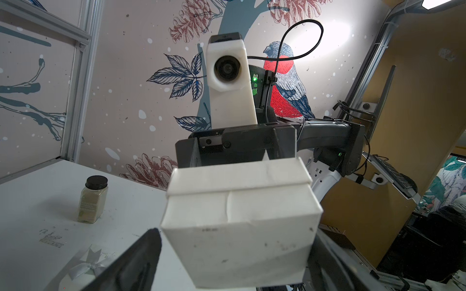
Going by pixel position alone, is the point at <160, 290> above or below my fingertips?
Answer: below
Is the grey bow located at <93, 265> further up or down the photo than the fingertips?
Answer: down
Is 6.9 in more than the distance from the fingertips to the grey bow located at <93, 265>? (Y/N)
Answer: N
